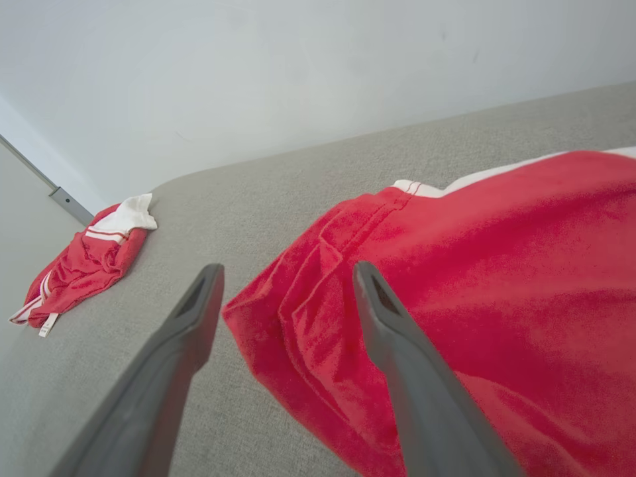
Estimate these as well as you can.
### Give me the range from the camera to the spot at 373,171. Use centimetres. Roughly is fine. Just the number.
31

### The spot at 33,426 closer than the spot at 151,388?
Nope

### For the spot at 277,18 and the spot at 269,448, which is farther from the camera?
spot at 277,18

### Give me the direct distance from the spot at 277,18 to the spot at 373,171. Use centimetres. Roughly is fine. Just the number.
32

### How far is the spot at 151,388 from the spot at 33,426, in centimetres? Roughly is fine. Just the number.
36

